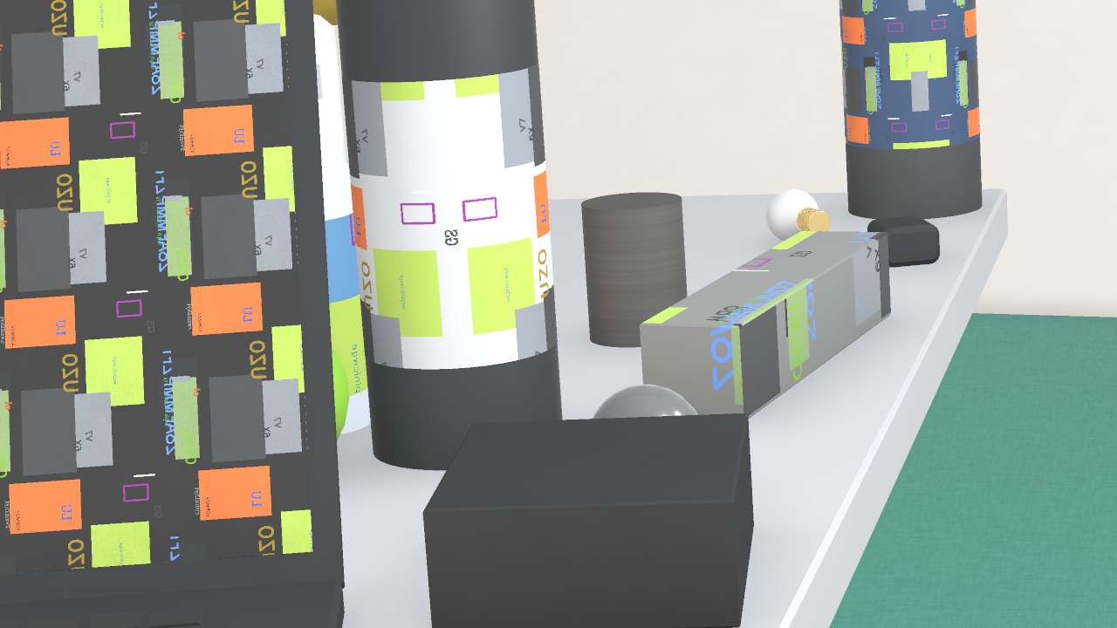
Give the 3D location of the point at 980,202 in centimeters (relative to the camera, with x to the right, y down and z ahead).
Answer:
(23.9, -6.3, 149.7)

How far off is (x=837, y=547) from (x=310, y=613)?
0.650 ft

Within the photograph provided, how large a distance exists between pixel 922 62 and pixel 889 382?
393mm

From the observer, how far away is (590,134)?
487.8 centimetres

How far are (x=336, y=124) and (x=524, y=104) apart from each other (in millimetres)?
291

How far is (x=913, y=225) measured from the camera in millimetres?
1345

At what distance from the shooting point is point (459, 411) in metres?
1.009

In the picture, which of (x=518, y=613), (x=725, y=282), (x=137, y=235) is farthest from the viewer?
(x=725, y=282)

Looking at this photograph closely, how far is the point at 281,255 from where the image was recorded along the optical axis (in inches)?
34.22

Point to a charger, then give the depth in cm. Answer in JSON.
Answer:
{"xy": [908, 240], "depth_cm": 134.2}

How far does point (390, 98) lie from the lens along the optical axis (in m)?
0.989

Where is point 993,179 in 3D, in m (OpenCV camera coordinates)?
(0.752, -0.233, 4.571)

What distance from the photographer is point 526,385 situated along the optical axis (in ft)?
3.337

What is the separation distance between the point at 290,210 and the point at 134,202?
51 mm

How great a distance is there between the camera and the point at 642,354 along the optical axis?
106.7cm

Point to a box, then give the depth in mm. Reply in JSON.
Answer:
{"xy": [593, 524], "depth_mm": 808}

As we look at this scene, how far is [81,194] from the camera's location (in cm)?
87.4

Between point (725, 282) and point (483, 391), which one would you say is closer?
point (483, 391)

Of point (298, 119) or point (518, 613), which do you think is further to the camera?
point (298, 119)
